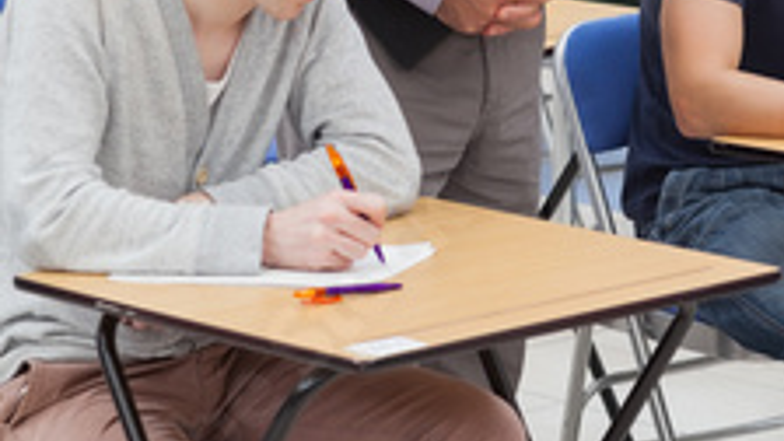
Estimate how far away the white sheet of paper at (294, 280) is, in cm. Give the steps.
Edges: (112, 282), (433, 247)
Actual size ≈ 31.1 cm
Size in pixels = √((433 - 112)² + (282 - 247)²) = 323 px
Focal length ≈ 4130 px
Distance = focal length × actual size / size in pixels = 4130 × 31.1 / 323 = 397.7 cm
